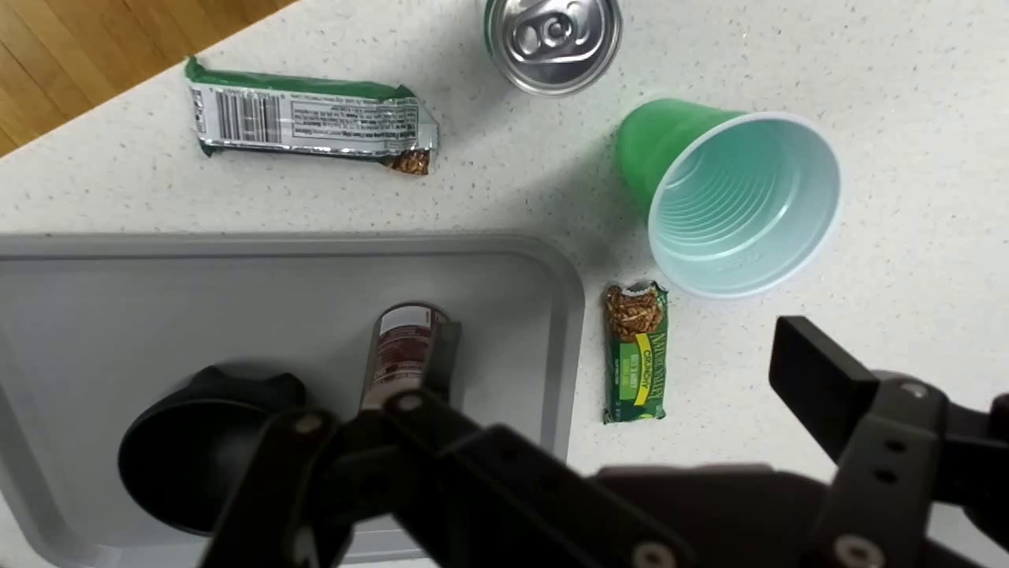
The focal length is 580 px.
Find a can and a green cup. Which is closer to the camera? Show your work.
Can: at (552, 38), depth ≈ 23.1 cm
Green cup: at (730, 174), depth ≈ 33.9 cm
Compare the depths: 23.1 < 33.9
Closer to the camera: can
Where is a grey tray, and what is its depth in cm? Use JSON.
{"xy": [131, 308], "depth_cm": 37.5}
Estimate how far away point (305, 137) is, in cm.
31.6
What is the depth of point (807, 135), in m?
0.251
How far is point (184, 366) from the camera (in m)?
0.399
